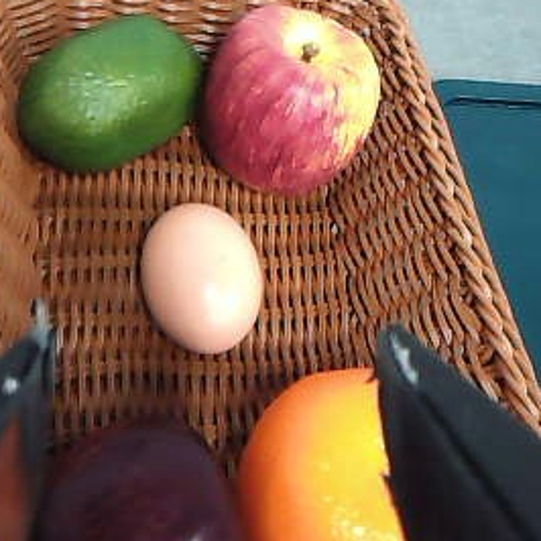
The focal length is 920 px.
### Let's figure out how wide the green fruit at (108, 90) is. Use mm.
roughly 52 mm

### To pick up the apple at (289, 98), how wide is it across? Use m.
Around 0.069 m across.

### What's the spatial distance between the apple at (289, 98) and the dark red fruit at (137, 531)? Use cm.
About 16.5 cm apart.

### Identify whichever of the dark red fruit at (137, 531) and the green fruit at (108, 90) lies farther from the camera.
The green fruit is the farther one.

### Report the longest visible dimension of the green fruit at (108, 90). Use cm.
I'd say 7.7 cm.

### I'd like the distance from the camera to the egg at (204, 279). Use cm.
It's roughly 32.8 cm from the lens.

